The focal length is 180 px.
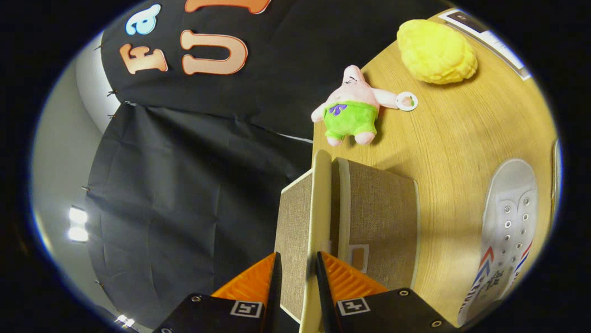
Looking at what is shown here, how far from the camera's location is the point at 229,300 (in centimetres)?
6.0

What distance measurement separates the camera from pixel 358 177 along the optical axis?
0.676 ft

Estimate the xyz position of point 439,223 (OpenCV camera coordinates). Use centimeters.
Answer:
(22.3, 9.7, 20.4)

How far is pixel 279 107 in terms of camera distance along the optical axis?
91.8 centimetres

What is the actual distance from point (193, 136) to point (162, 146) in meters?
0.199

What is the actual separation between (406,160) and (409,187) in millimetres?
78

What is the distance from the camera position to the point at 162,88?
0.723 metres

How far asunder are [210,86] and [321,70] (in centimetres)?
53.3

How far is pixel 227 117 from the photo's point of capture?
97.7cm

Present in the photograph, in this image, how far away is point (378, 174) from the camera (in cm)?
22.5

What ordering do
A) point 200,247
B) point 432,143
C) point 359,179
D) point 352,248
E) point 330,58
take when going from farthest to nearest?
point 200,247 → point 330,58 → point 432,143 → point 359,179 → point 352,248

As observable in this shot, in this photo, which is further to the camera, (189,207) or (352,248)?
(189,207)

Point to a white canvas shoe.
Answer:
(508, 221)

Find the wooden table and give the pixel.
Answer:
(452, 136)

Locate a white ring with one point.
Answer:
(407, 101)

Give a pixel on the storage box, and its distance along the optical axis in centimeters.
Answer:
(380, 221), 19.8 centimeters

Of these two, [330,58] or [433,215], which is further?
[330,58]

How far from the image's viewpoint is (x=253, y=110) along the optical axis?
941mm

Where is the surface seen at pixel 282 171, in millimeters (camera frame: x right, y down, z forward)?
(-73, 31, 999)

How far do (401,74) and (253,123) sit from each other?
0.867 meters

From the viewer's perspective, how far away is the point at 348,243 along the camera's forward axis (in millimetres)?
165
